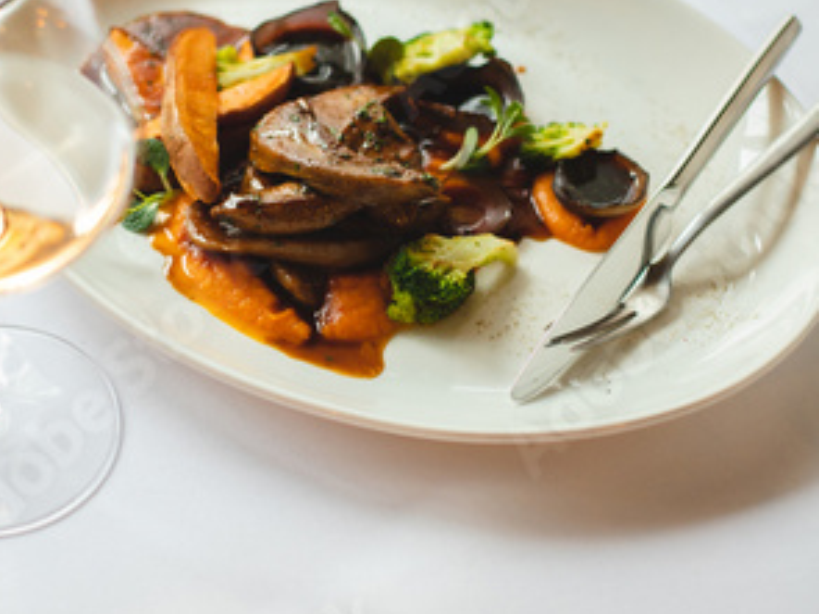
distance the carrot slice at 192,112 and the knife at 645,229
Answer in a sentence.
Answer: Measured in 3D, the distance from the carrot slice at 192,112 to the knife at 645,229 is 17.5 centimeters.
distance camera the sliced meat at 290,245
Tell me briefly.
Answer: The sliced meat at 290,245 sits 83.0 centimeters from the camera.
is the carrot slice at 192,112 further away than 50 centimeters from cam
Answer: yes
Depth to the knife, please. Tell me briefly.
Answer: The depth of the knife is 84.5 centimeters.
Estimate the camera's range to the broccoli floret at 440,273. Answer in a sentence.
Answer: The z-distance from the camera to the broccoli floret at 440,273 is 81.8 centimeters.
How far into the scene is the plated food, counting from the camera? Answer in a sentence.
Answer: In camera coordinates, the plated food has a depth of 82.3 centimeters.
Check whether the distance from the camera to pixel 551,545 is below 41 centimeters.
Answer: no
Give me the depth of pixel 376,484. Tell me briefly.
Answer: The camera depth at pixel 376,484 is 79.5 centimeters.
